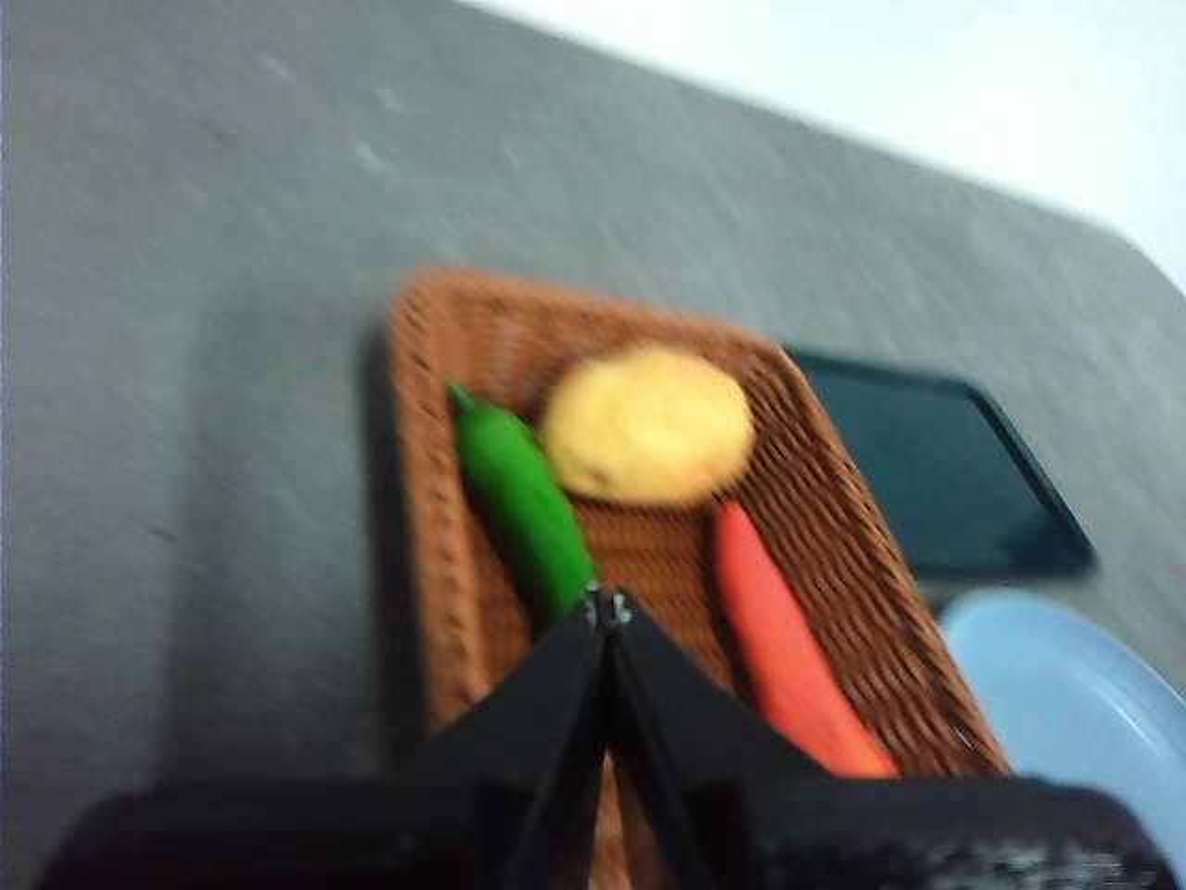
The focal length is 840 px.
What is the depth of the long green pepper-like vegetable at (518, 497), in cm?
31.6
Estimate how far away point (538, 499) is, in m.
0.303
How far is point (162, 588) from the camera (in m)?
0.269
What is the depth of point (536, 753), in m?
0.082
